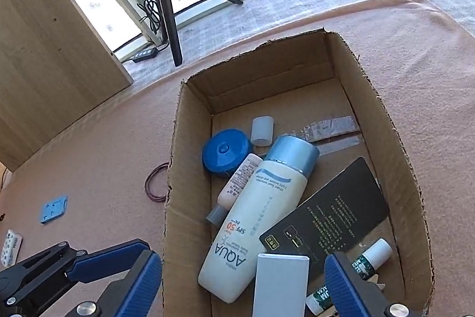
Q: Is the x-value of the black card located at (349,206) larger than that of the round blue lid located at (224,152) in the image?
A: yes
Q: To make space for a caption beside the round blue lid located at (224,152), away from the black card located at (349,206), should the image be padded on the left or right edge?
A: left
